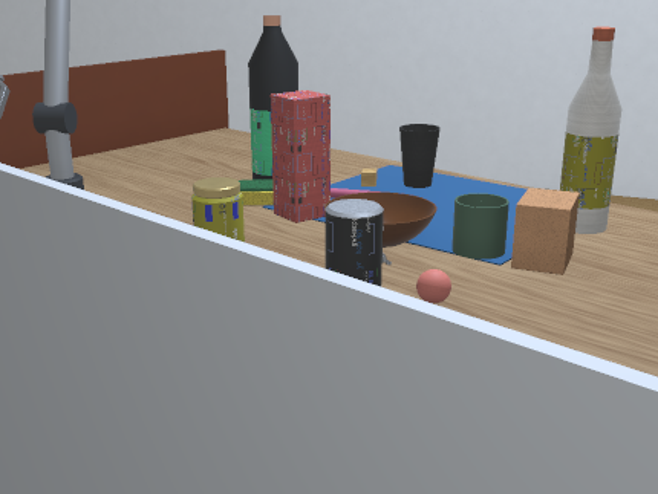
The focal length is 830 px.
The mug at (479, 225) is it farther from camera than the cup at (418, 153)?

No.

What distance is the can at (355, 239) from the camera at in metres?

Around 1.03m.

How much distance separates the camera from the box at (300, 155) in metres?

Around 1.31m.

How do the spot at pixel (288, 54) and the spot at pixel (207, 227) compare, which is closer to the camera?

The spot at pixel (207, 227).

Check whether the distance from the camera to the spot at pixel (559, 253) is below 2m.

Yes.

Find out if the spot at pixel (421, 204) is farther than 0.6m from the camera

Yes.

checking depth order, the spot at pixel (547, 195) or the spot at pixel (69, 127) nearer the camera?

The spot at pixel (547, 195).

